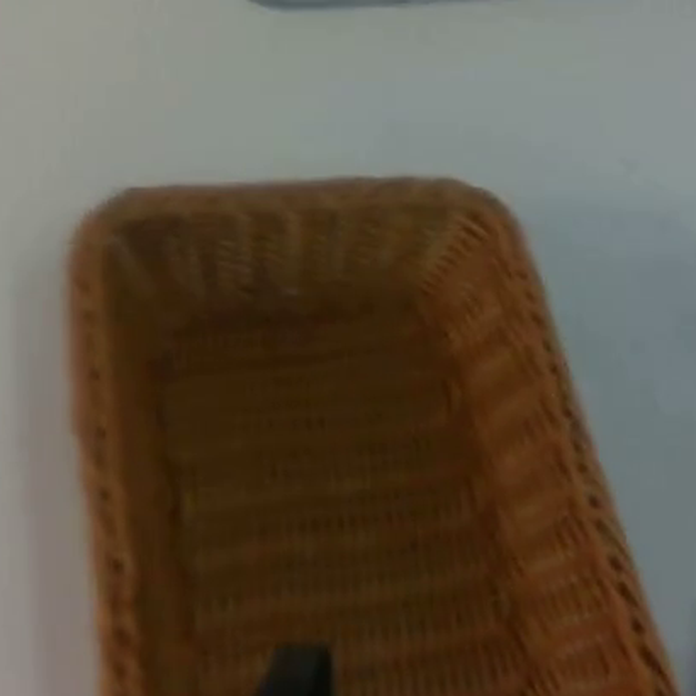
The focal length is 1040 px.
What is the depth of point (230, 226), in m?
0.441
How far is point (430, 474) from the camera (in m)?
0.455
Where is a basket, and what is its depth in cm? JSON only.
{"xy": [333, 440], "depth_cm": 45.4}
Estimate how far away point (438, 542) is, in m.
0.441
